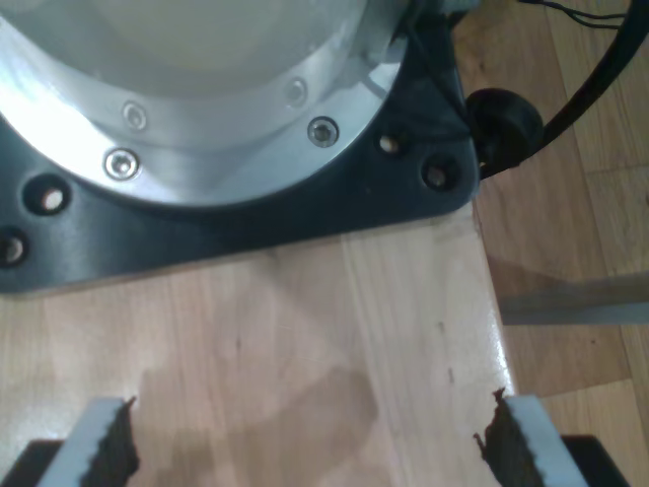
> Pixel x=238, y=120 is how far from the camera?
15.2 centimeters
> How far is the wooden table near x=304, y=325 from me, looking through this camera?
17.6 centimeters
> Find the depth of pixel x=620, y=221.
96.6 centimeters
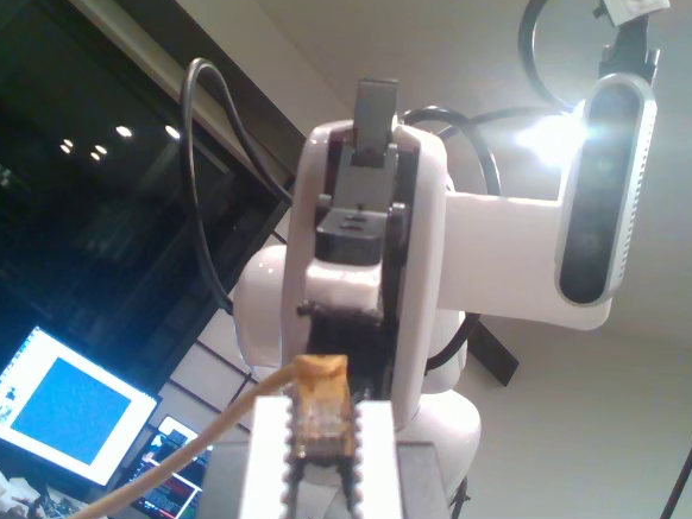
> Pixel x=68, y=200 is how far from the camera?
256.6 centimeters
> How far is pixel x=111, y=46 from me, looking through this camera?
253.7 centimeters
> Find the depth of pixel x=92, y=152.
258.1 centimeters
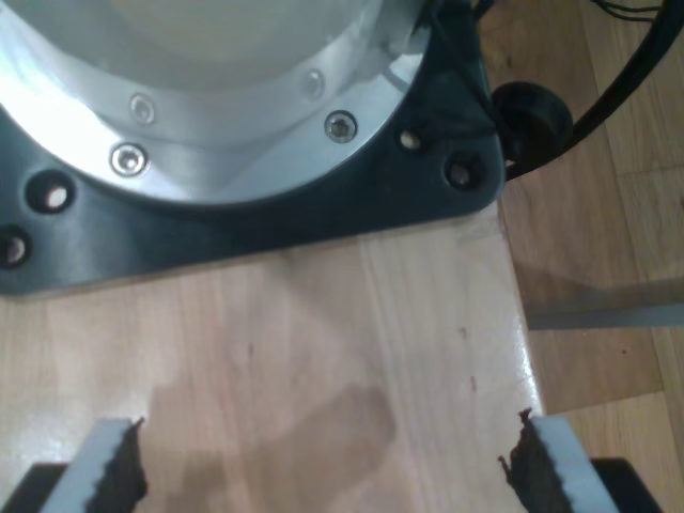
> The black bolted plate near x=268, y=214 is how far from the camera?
17.4 centimeters
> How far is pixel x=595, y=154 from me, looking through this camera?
96.8 centimeters
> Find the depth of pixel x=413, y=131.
18.3 centimeters
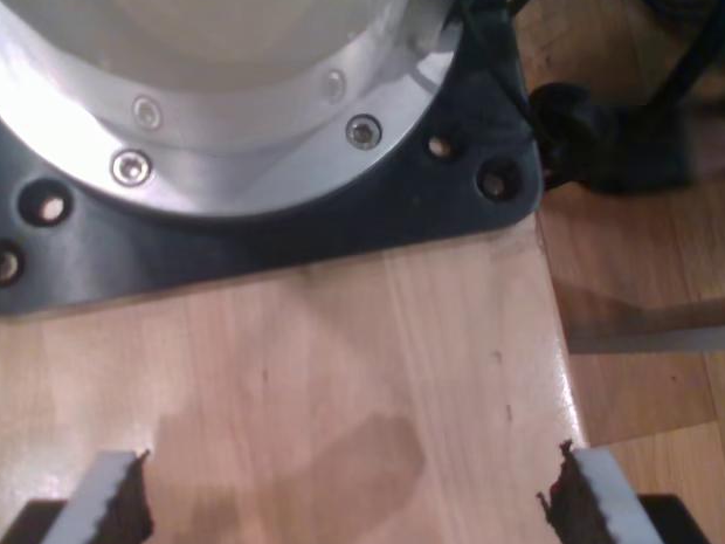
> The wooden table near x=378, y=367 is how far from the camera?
17.8 centimeters
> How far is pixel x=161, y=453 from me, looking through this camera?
17.0 centimeters
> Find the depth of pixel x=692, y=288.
95.3 centimeters
